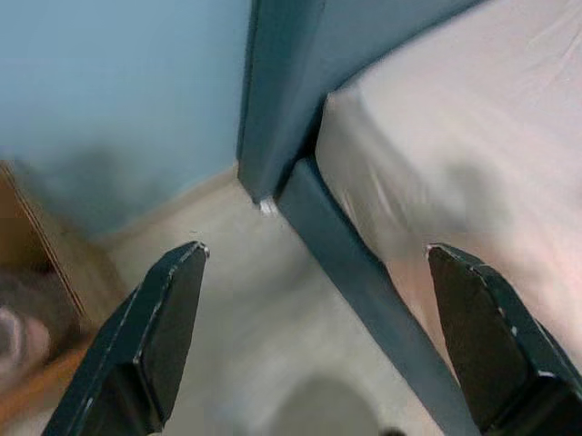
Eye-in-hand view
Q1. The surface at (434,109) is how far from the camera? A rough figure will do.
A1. 18 inches

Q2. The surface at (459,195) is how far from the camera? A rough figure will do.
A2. 16 inches

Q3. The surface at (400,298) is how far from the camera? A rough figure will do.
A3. 21 inches

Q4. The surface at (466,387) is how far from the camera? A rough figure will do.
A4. 4 inches

